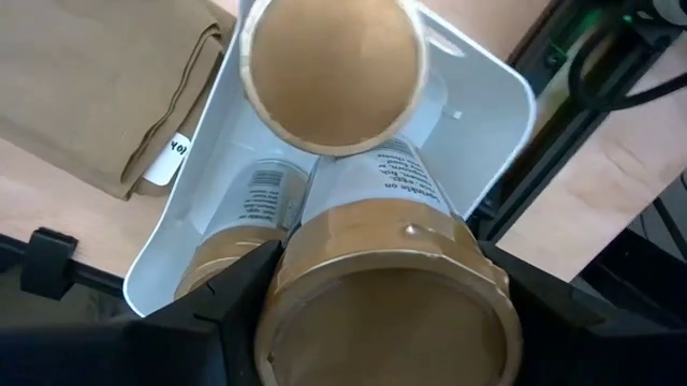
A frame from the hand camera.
How far back from the lens is the white tray at (488, 91)? Answer in a sentence.
The z-distance from the camera to the white tray at (488, 91) is 0.170 metres.
Is the surface at (400, 340) further away from the camera than the surface at (61, 154)? Yes or no?
No
In terms of distance to the camera, which is greater: the surface at (435, 134) or the surface at (389, 261)? Answer in a sentence.
Comparing how far the surface at (435, 134) and the surface at (389, 261) are from the camera, the farther is the surface at (435, 134).
How far away from the viewer does the surface at (311, 326) sit? Answer in a sentence.
From where the picture was taken, the surface at (311, 326) is about 0.072 metres away.
